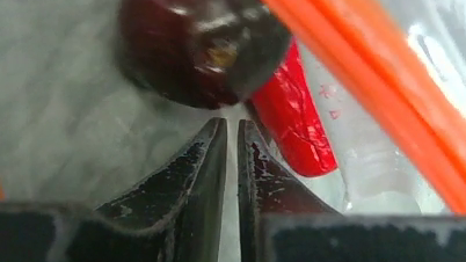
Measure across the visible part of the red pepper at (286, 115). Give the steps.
Actual size ≈ 2.0 cm
Edges: (263, 123), (313, 106)
Size in pixels = sqrt((313 - 263)^2 + (123 - 106)^2) = 53 px
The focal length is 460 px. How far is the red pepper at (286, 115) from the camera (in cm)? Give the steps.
Depth = focal length * actual size / size in pixels = 460 * 2.0 / 53 = 17.4 cm
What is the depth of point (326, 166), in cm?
17.5
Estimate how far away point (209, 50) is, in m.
0.12
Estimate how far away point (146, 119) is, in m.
0.14
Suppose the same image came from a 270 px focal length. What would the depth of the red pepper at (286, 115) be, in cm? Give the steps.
Depth = focal length * actual size / size in pixels = 270 * 2.0 / 53 = 10.2 cm
